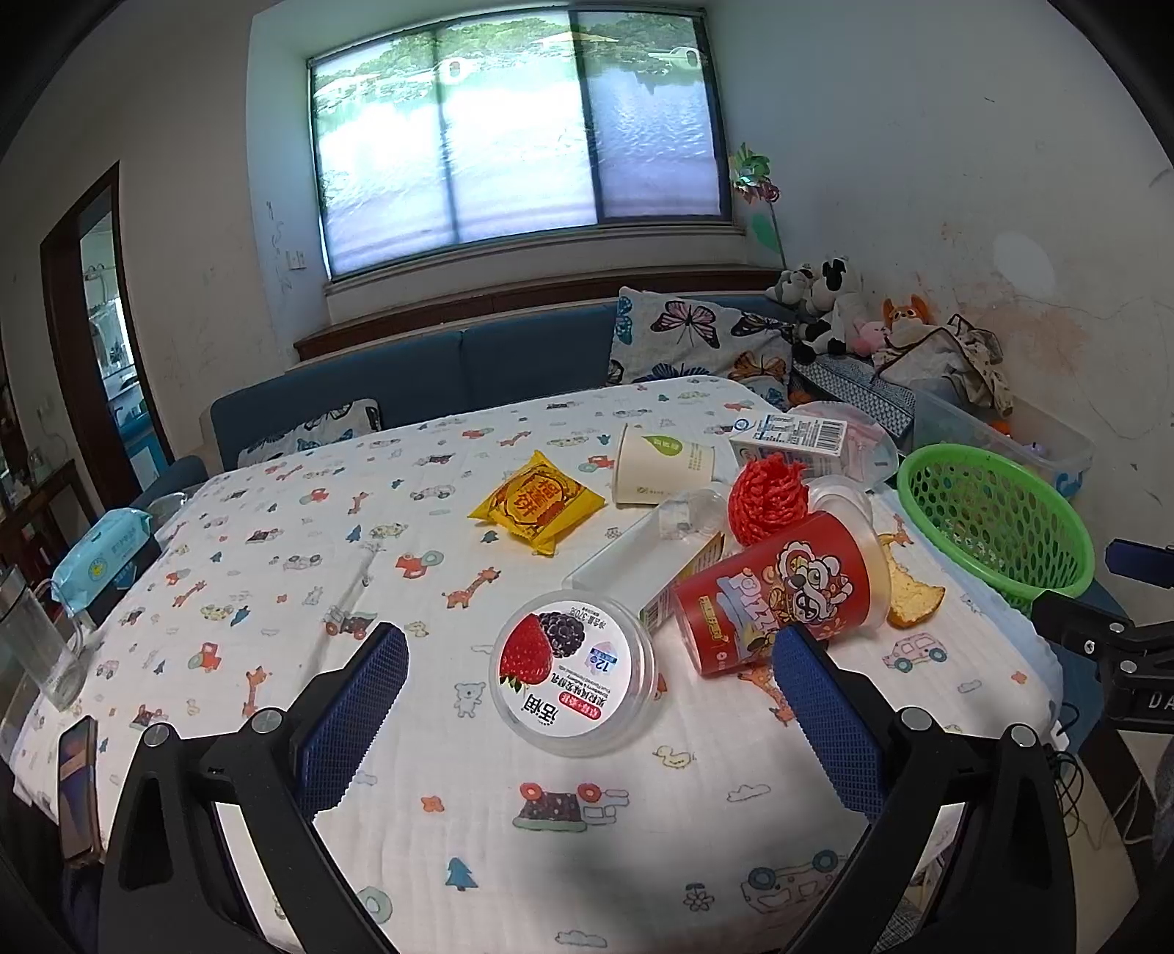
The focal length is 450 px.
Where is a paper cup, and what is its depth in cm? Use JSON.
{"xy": [654, 465], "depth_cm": 37.4}
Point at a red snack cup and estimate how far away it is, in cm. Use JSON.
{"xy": [821, 574], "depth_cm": 21.5}
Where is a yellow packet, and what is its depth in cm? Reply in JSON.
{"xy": [540, 501], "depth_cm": 38.6}
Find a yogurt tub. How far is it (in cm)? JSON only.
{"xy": [572, 667], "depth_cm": 22.1}
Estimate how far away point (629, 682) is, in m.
0.21
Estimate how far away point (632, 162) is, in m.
1.74
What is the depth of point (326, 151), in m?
1.45
